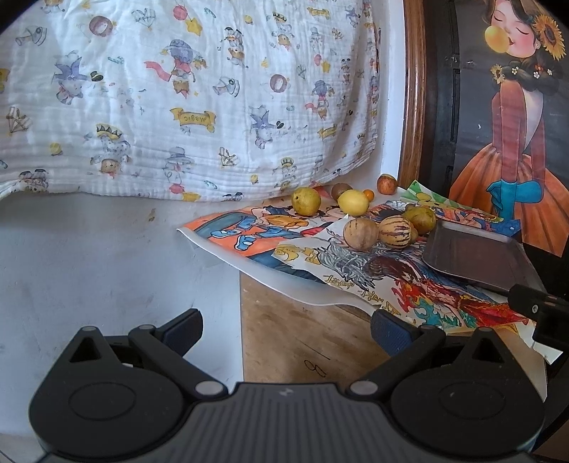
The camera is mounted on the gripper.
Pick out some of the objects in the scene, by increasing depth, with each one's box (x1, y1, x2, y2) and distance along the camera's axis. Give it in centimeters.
1. colorful illustrated poster: [273, 218, 535, 347], 25.7 cm
2. round tan fruit: [343, 217, 379, 252], 33.2 cm
3. dark metal tray: [422, 220, 546, 295], 34.2 cm
4. striped pepino melon: [378, 215, 413, 249], 34.8 cm
5. colorful illustrated poster: [184, 188, 345, 281], 37.2 cm
6. yellow-green fruit: [402, 206, 436, 235], 41.3 cm
7. yellow-green fruit: [291, 187, 321, 217], 45.8 cm
8. yellow-green fruit: [337, 189, 369, 217], 49.1 cm
9. colorful illustrated poster: [401, 180, 521, 237], 54.5 cm
10. brown round fruit: [331, 183, 352, 202], 58.3 cm
11. round tan fruit: [377, 174, 398, 195], 75.5 cm

